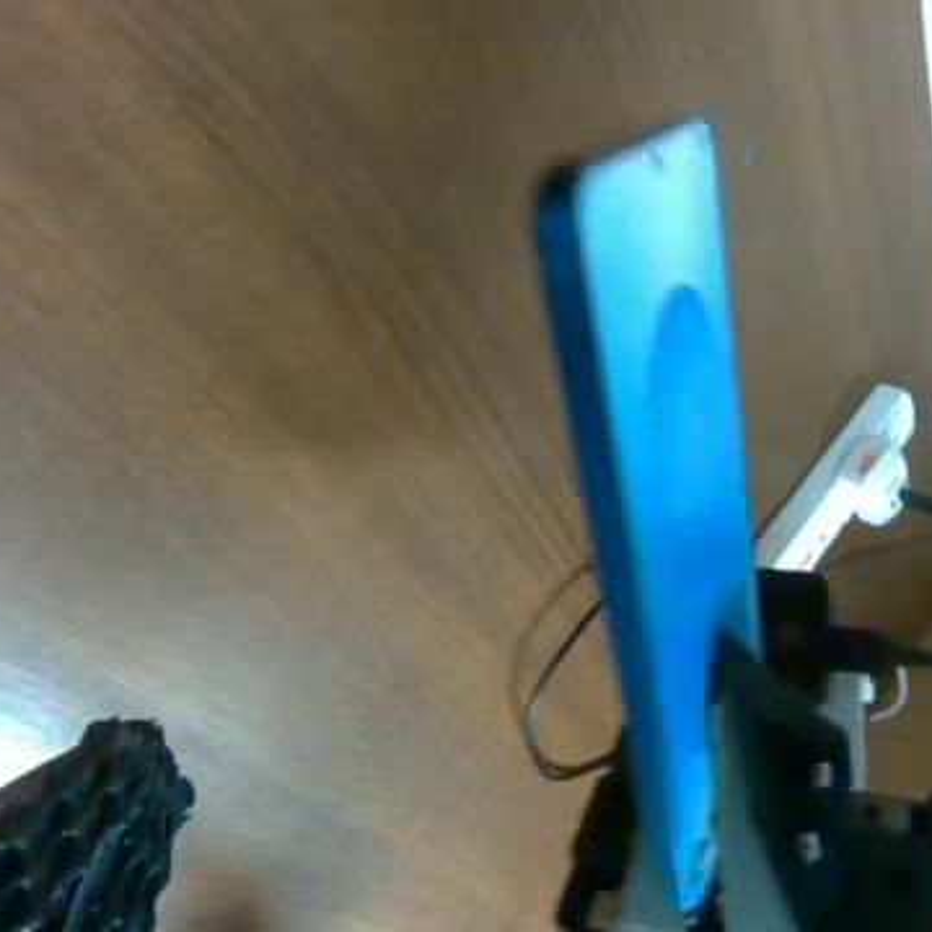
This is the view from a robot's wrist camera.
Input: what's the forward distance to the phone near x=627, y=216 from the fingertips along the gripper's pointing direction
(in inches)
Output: 2.6 inches
